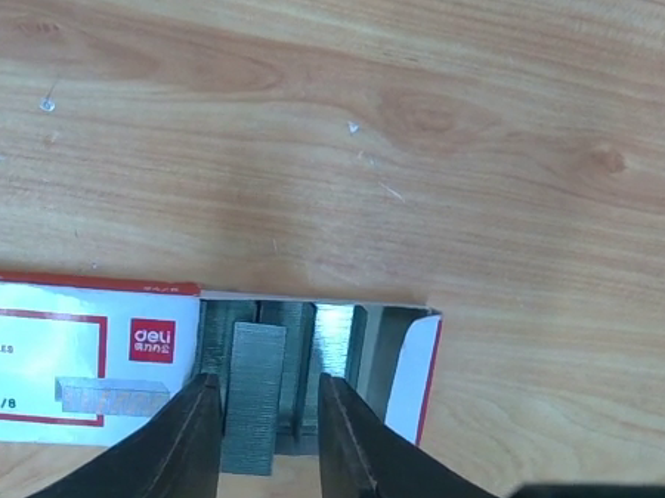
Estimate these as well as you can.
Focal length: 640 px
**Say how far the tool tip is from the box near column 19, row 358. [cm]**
approx. 5.2 cm

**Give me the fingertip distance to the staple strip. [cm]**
approx. 0.7 cm

